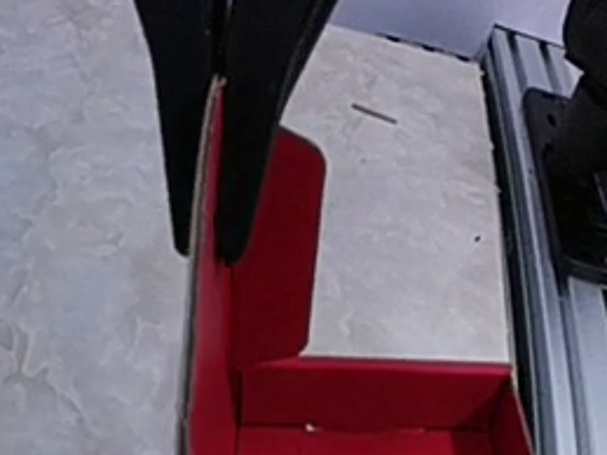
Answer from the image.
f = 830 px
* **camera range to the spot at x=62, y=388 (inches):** 12.5
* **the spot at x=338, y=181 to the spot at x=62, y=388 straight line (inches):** 8.3
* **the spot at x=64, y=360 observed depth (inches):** 12.9
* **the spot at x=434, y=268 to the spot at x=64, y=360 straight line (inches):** 7.8
